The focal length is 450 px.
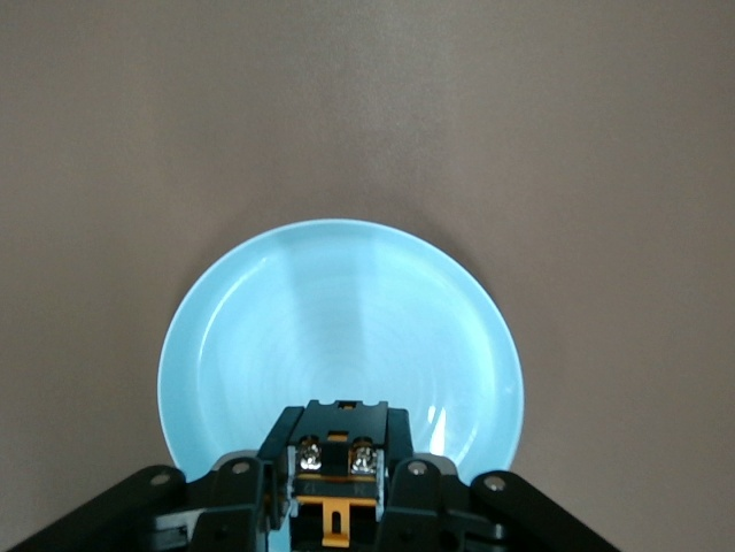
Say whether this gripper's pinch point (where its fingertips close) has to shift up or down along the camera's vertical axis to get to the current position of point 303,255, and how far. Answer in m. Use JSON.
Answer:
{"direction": "up", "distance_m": 0.075}

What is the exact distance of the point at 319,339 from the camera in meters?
0.237

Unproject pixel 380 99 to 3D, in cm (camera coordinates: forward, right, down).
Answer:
(22.1, 0.5, -9.0)

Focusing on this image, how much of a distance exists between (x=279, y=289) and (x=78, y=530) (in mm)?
147

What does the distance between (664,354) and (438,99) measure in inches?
7.10

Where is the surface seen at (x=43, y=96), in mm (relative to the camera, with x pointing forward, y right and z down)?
(225, -168, -94)

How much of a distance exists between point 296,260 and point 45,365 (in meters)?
0.157

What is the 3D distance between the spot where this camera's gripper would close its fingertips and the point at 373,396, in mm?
77

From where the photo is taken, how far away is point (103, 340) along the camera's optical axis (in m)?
0.244

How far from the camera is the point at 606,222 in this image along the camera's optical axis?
0.747 ft

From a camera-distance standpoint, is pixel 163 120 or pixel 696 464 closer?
pixel 163 120

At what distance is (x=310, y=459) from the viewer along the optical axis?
132 millimetres

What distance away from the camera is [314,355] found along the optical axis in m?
0.238

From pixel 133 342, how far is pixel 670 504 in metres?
0.314

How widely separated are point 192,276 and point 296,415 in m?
0.121

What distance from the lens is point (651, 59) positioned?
0.215 m

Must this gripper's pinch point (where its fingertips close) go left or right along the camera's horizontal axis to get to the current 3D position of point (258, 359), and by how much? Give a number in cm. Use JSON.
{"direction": "left", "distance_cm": 5.0}

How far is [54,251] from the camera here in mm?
237

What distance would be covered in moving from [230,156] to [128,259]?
0.078m

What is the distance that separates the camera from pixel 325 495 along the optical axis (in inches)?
5.08

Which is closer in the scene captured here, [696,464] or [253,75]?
[253,75]

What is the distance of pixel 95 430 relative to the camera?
25.3cm

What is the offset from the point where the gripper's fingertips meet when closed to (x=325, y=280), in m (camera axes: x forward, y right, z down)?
(0.067, -0.013, -0.063)

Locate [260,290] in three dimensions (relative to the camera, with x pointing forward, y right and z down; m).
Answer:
(0.231, -0.058, 0.005)
